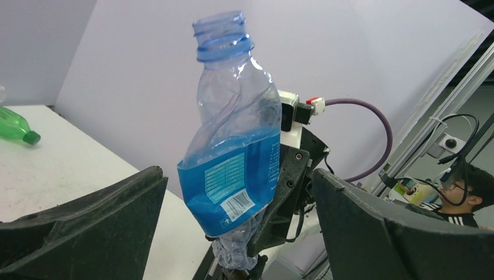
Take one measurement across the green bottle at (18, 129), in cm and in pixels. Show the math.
Actual span ≈ 6.0 cm
Endpoints: (16, 139), (22, 116)
Span in pixels = √((22 − 16)² + (139 − 116)²) = 24 px
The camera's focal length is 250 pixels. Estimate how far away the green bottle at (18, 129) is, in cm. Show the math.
Distance from the camera = focal length × actual span / span in pixels = 250 × 6.0 / 24 = 62.5 cm
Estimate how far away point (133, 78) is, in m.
0.812
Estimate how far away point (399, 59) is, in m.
0.743
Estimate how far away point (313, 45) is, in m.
0.754
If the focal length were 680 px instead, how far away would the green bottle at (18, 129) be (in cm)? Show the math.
Distance from the camera = focal length × actual span / span in pixels = 680 × 6.0 / 24 = 170.0 cm
